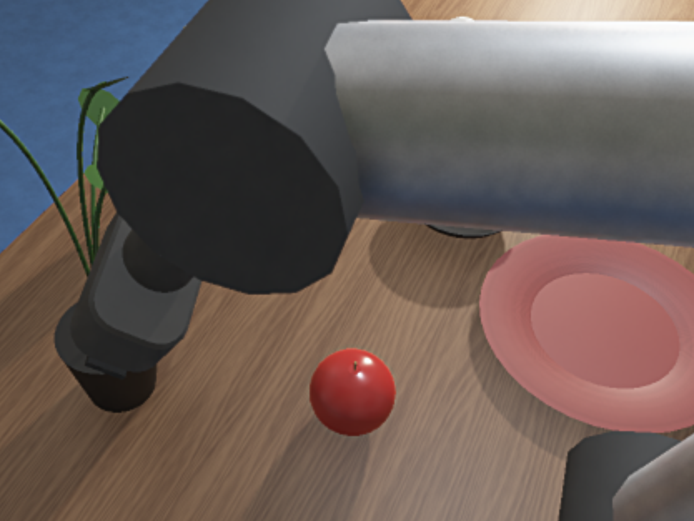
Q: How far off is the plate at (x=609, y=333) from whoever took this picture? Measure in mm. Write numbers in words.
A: Eight hundred twenty millimetres
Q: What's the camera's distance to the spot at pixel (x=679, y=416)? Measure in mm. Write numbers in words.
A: Seven hundred forty-six millimetres
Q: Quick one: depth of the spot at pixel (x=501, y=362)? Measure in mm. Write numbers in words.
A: Seven hundred seventy-five millimetres
